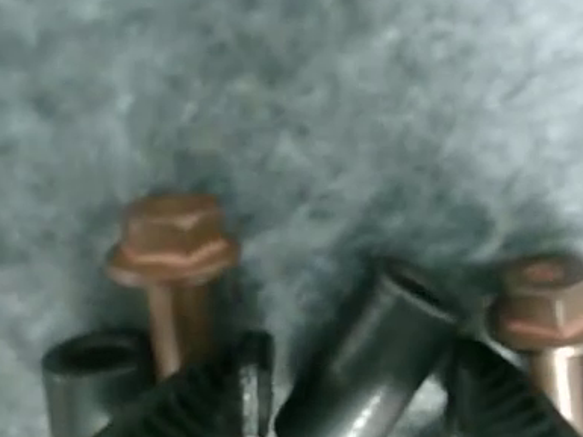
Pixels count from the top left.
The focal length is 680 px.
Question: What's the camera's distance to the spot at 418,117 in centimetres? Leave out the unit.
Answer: 10.6

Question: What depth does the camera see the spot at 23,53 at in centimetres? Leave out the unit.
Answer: 10.7

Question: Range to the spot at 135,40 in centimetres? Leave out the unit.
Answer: 10.6

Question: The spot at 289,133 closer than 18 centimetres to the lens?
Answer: Yep

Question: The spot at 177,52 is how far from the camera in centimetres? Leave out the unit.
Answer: 10.6

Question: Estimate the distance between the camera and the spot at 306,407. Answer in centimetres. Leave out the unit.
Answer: 11.5

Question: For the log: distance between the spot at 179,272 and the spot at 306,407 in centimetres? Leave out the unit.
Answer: 3.2

